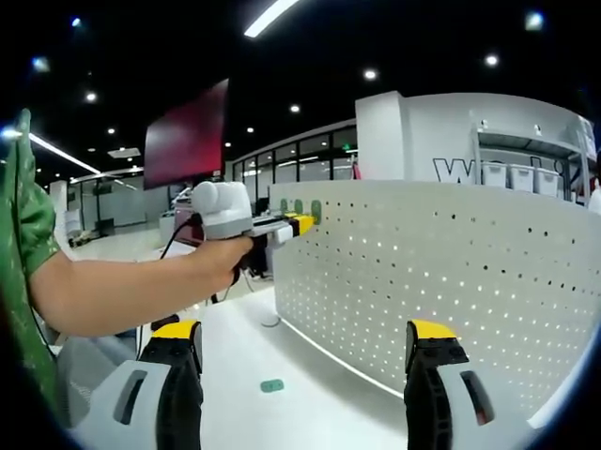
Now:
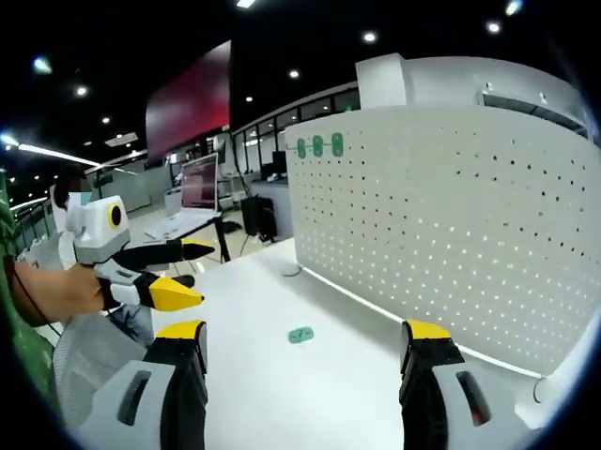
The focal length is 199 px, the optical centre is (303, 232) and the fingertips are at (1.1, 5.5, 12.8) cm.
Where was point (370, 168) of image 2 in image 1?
[351, 238]
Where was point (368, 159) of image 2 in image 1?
[348, 230]
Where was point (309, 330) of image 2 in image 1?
[280, 382]
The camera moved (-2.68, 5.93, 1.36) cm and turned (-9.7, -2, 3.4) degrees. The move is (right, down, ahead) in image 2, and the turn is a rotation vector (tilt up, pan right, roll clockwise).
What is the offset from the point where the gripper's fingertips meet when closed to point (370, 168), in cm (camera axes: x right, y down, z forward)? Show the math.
Same point in image 1: (351, 238)
Lens distortion: too large to triangulate
Depth ≈ 28.9 cm
Right of the camera ≈ 10.5 cm
Down from the camera ≈ -10.1 cm
Offset = (right, down, depth) − fingertips = (10.5, -10.1, 28.9) − (1.1, 5.5, 12.8) = (9.4, -15.6, 16.1) cm
Between the fingers? no
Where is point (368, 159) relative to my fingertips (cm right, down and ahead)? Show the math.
Same point in image 1: (348, 230)
Lens distortion: too large to triangulate
Depth ≈ 28.7 cm
Right of the camera ≈ 10.2 cm
Down from the camera ≈ -11.4 cm
Offset = (right, down, depth) − fingertips = (10.2, -11.4, 28.7) − (1.1, 5.5, 12.8) = (9.1, -16.9, 15.9) cm
Between the fingers? no
